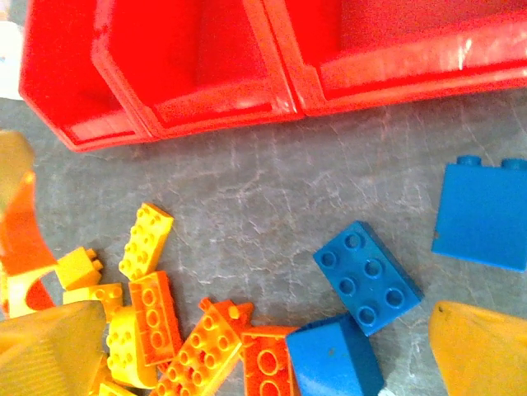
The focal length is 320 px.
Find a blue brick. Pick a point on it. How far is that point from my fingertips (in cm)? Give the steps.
Where the fingertips would meet: at (268, 316), depth: about 9.3 cm
Blue brick: at (333, 360), depth: about 15.0 cm
Ahead = object depth - fingertip depth = 15.0 - 9.3 = 5.7 cm
Right of the fingertips: about 3.1 cm
Down from the fingertips: about 4.3 cm
Distance = sqrt(ahead^2 + right^2 + down^2) = sqrt(5.7^2 + 3.1^2 + 4.3^2) = 7.8 cm
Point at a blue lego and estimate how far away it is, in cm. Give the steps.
Location: (365, 274)
Edge pixels: (339, 234), (395, 317)
Apparent size = sqrt((395 - 339)^2 + (317 - 234)^2) = 100 px
Physical size: about 4.7 cm
Distance = focal length * physical size / apparent size = 320 * 4.7 / 100 = 15.0 cm
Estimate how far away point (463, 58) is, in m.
0.130
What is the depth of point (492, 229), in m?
0.124
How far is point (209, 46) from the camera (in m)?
0.259
